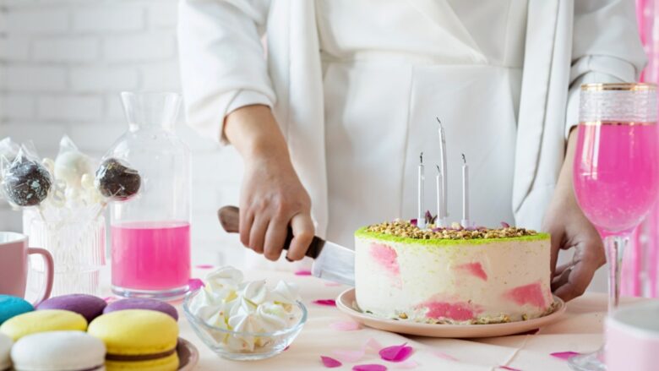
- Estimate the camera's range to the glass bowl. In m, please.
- roughly 1.08 m
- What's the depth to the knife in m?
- roughly 1.39 m
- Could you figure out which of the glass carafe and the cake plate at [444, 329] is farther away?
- the glass carafe
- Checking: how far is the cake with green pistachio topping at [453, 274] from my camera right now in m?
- roughly 1.18 m
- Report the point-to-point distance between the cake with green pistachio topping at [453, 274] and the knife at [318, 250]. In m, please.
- roughly 0.24 m
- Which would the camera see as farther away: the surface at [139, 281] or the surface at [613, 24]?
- the surface at [613, 24]
